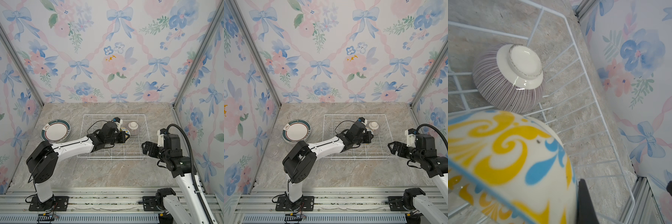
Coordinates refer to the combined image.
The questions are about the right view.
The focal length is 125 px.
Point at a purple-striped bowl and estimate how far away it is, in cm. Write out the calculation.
Location: (508, 81)
Edge pixels: (493, 105), (528, 47)
Span in pixels = √((528 - 493)² + (105 - 47)²) = 68 px
Actual span ≈ 9.4 cm
Depth = focal length · actual span / span in pixels = 125 · 9.4 / 68 = 17.3 cm
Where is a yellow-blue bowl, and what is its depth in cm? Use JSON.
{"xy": [504, 155], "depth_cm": 5.2}
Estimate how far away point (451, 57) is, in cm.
19.2
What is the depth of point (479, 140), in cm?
5.2
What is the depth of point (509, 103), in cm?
17.9
